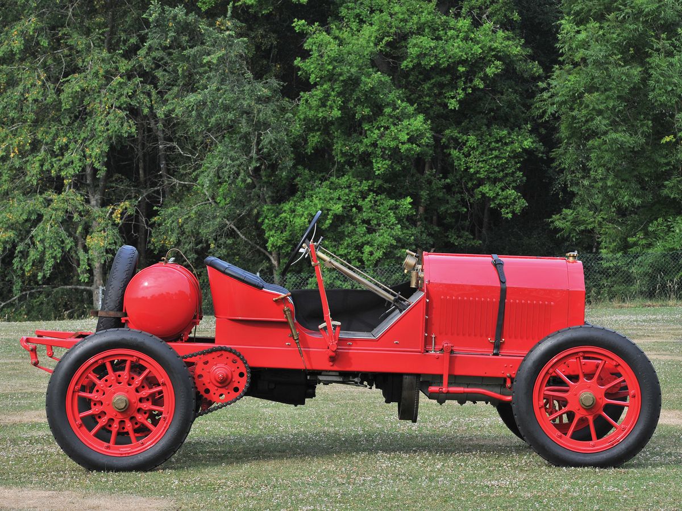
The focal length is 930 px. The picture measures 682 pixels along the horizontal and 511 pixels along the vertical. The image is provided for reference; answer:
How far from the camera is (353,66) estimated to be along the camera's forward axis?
30500mm

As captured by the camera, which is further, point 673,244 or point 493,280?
point 673,244

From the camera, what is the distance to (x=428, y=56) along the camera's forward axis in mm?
32281

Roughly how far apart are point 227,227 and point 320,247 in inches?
1002

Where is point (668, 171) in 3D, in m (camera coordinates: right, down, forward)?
(11.45, -2.95, 32.47)

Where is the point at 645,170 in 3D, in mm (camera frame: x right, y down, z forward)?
(10546, -2944, 32188)

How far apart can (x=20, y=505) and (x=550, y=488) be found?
3465 mm

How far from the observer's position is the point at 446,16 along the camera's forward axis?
3331 centimetres

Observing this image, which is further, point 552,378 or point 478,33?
point 478,33

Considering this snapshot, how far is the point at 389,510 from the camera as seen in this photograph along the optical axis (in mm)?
5695

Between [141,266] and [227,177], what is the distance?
9.03m

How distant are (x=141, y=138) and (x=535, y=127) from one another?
1597cm

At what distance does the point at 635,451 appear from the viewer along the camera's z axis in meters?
6.95

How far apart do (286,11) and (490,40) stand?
8.63 m

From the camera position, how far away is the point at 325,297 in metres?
7.08

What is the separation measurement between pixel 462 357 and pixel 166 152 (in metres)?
30.7

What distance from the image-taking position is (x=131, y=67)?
33281mm

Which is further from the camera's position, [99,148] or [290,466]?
[99,148]

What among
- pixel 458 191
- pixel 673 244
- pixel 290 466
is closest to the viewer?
pixel 290 466

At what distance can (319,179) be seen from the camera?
32.6m

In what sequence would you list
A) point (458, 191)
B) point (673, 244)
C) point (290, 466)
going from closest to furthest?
1. point (290, 466)
2. point (673, 244)
3. point (458, 191)

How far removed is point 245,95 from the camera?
100ft

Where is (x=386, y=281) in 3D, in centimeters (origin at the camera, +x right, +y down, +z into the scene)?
(126, 74, 2598)
